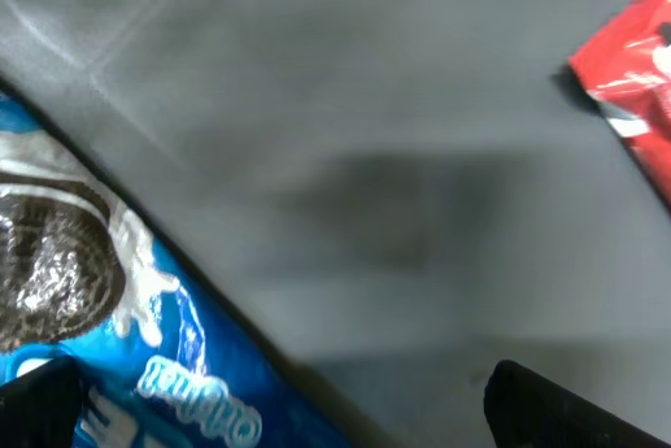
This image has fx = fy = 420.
Please check if the fingers are aligned to the blue snack packet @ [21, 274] within 40 mm.
No
In the direction the gripper is pointing, how far off is the blue snack packet? Answer in a sentence.
To be level with the blue snack packet, the gripper must still advance 10 mm.
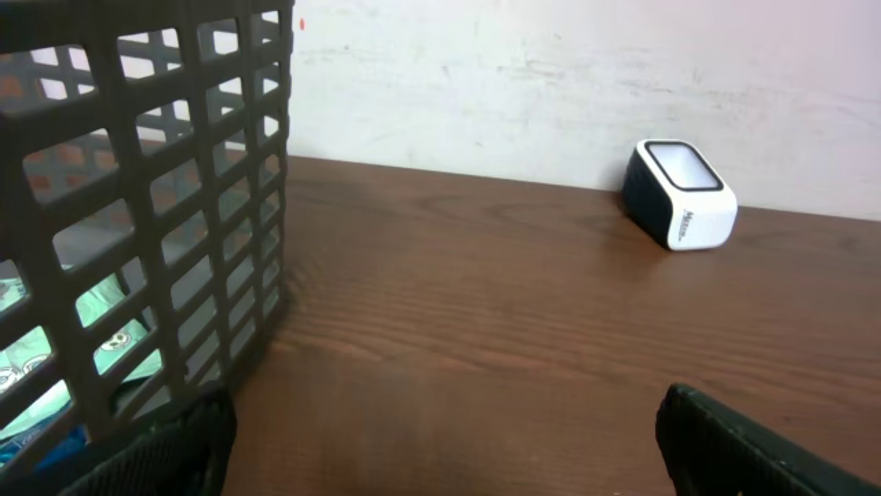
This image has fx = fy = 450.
In the direction the gripper is pointing, how far off is the pale green soft plastic packet? Answer in a sentence.
To be level with the pale green soft plastic packet, the gripper must still advance 108 mm.
